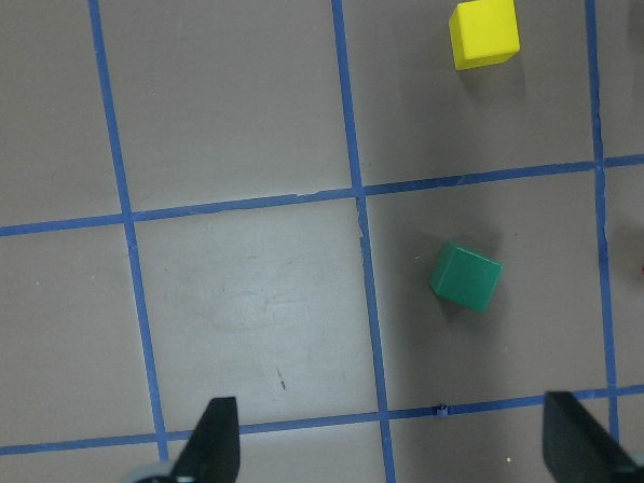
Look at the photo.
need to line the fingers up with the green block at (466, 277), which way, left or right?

For the green block at (466, 277), it's right.

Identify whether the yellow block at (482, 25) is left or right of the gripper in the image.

Right, judging by the image.

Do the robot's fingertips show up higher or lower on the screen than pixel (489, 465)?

In the image, the robot's fingertips appear higher than pixel (489, 465).

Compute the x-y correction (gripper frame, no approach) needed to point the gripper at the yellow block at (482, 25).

Go 10.5 cm right and 20.3 cm up.

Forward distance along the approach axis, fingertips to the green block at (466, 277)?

Looks like 30.9 cm.

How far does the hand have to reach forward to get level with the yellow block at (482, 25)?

That'd be 31.1 cm.

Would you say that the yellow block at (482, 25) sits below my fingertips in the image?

No.

